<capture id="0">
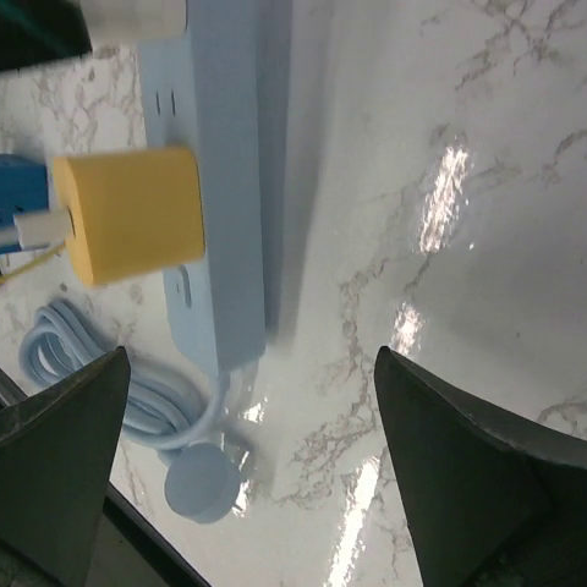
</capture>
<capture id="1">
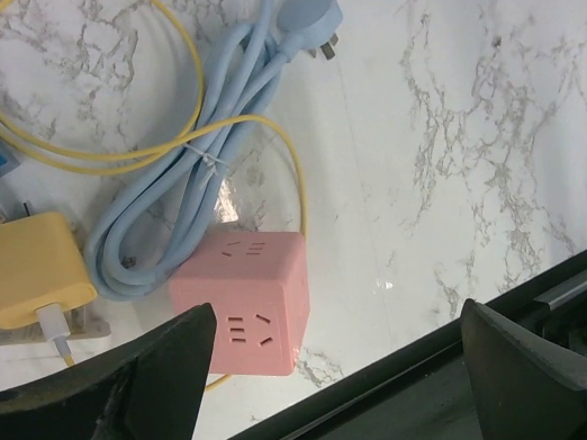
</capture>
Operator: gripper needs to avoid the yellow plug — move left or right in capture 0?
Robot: right
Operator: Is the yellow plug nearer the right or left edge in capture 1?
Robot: left
